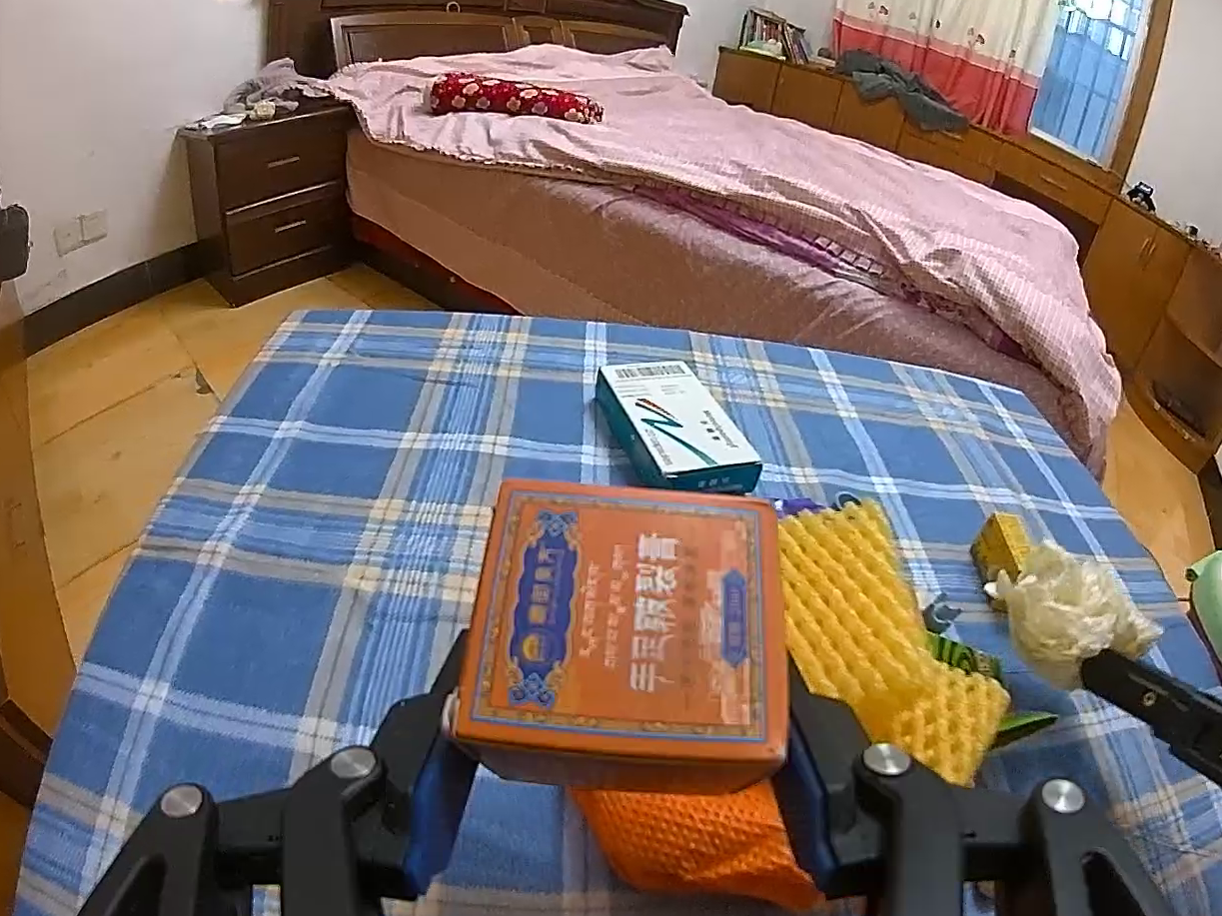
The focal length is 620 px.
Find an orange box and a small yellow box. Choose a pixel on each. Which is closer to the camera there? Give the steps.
Orange box: pixel (625, 658), depth ~ 8.2 cm
Small yellow box: pixel (1003, 541), depth ~ 24.7 cm
Comparison: 8.2 < 24.7
Answer: orange box
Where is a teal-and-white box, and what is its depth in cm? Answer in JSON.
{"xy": [681, 443], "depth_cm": 26.8}
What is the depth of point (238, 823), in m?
0.06
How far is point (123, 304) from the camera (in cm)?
134.3
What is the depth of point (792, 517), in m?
0.20
